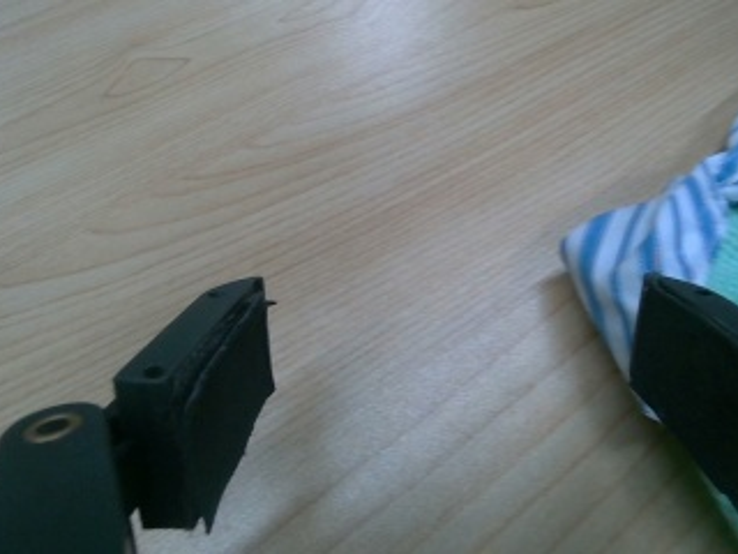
For this image, determine the depth of the point at <21, 405>. Give it in m. Answer in JSON. Answer: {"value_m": 0.130}
Tell me the distance from the camera to the point at <277, 285>. Give it in m. Answer in JSON. Answer: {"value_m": 0.141}
What's the z-distance of the point at <577, 54> from the camera? Give it in m. Answer in JSON. Answer: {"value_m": 0.178}
Which has the larger depth value, the point at <628, 465> or the point at <448, 70>? Answer in JSON. Answer: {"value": "point at <448, 70>"}
Give me the range from the camera to the point at <383, 317>. Give it in m. Answer in JSON. Answer: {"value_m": 0.135}
Can you tell how far the point at <584, 167> is from the camera? Give it in m. Answer in JSON. Answer: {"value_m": 0.154}
Distance, the point at <448, 70> to the point at <584, 167>? Give it in m. Answer in JSON. Answer: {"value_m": 0.060}
